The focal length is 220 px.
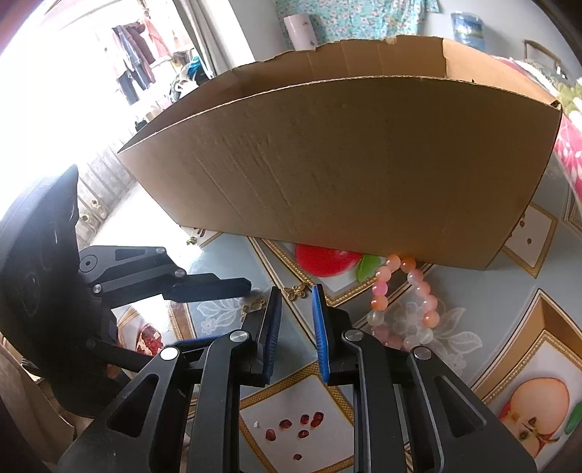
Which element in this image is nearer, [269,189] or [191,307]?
[269,189]

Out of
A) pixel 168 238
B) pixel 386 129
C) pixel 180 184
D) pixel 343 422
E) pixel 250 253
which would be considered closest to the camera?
pixel 386 129

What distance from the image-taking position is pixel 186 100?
20.2 centimetres

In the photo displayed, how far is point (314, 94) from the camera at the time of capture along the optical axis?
61 millimetres

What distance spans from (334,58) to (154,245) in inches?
12.14

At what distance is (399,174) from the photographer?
7.8cm

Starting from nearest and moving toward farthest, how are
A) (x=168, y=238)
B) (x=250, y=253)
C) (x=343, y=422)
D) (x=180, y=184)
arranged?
(x=343, y=422) < (x=180, y=184) < (x=250, y=253) < (x=168, y=238)

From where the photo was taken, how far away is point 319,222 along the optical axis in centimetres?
12.7

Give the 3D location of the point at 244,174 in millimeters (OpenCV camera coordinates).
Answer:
(-27, -34, 111)

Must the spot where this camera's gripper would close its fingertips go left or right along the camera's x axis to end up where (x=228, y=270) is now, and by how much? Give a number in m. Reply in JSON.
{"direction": "left", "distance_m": 0.055}

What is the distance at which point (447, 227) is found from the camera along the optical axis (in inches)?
3.52

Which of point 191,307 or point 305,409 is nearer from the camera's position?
point 305,409

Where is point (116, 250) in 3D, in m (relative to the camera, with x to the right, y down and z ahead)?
(-0.132, 0.009, 0.124)

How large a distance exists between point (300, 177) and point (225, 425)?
98 millimetres

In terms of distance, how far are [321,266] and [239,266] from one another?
0.208 ft

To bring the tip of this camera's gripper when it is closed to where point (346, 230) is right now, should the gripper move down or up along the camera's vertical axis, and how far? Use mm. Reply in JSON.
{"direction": "up", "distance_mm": 41}

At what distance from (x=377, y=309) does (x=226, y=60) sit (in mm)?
1949

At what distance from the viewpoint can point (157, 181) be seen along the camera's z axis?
0.500ft

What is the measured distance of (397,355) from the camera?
0.222 ft

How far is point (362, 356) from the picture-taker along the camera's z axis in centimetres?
6.5

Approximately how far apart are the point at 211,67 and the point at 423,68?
5.773ft

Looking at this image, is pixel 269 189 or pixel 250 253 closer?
pixel 269 189

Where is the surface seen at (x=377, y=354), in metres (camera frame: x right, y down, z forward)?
(0.027, 0.039, 0.065)

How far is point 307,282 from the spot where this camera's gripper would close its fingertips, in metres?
0.016

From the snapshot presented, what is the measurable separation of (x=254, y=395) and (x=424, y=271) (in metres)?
0.126

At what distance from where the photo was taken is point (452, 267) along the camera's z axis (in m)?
0.114

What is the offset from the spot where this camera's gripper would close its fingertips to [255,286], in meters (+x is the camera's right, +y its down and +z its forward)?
(-0.031, -0.004, 0.023)
